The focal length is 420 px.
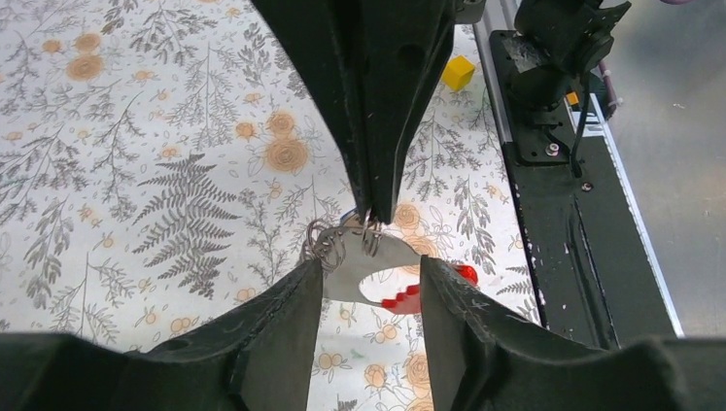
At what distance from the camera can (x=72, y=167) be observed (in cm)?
42.9

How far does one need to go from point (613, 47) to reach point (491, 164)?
26.7 centimetres

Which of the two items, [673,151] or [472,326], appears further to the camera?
[673,151]

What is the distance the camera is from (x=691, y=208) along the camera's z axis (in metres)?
0.434

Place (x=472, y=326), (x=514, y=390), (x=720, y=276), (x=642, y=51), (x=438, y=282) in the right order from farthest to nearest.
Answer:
(x=642, y=51), (x=720, y=276), (x=438, y=282), (x=472, y=326), (x=514, y=390)

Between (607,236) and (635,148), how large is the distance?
0.128 metres

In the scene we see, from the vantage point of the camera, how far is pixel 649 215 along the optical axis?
42.7 centimetres

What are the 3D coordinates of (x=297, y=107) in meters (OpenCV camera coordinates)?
(-0.073, -0.110, 0.475)

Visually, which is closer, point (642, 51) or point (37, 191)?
point (37, 191)

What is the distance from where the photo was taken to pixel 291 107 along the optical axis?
1.556 feet

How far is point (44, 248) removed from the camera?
0.389 m

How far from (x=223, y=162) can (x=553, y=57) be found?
13.52 inches

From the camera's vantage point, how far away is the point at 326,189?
16.86 inches

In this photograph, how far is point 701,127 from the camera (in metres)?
0.484

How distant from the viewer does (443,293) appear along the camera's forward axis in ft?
0.341

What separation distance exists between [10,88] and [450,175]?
49.4 centimetres

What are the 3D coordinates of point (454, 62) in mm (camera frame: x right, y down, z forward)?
(107, -166, 485)
